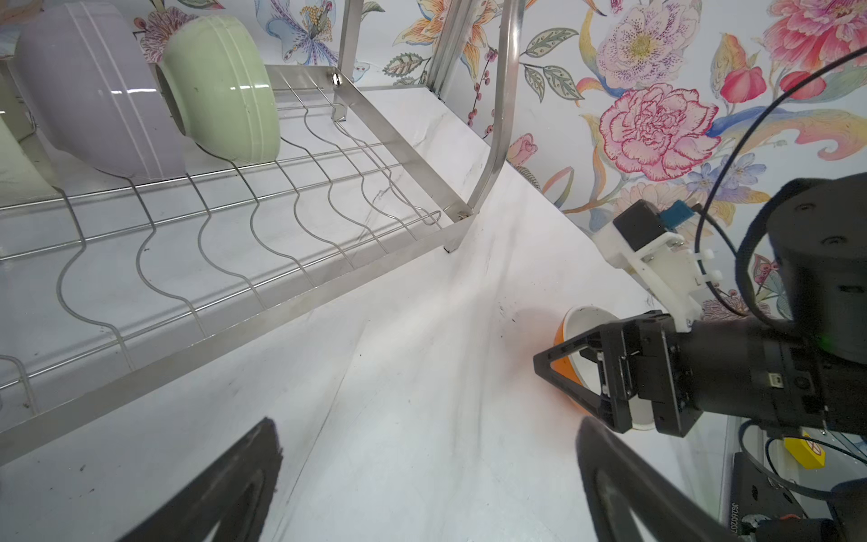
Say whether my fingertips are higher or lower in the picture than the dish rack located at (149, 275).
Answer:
lower
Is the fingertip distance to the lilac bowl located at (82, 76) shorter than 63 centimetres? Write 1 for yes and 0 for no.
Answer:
1
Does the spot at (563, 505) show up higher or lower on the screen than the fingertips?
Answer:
lower
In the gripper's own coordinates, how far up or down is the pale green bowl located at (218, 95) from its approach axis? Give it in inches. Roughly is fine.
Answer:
up by 4 inches
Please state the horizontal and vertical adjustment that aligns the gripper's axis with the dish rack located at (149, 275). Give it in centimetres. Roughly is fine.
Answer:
left by 23 centimetres / down by 3 centimetres
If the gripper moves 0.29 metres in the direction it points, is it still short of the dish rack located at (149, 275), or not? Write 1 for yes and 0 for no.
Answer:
0
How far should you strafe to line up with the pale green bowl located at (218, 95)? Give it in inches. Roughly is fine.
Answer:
left by 6 inches
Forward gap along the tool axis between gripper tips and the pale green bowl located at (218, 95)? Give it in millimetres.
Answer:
around 208 millimetres
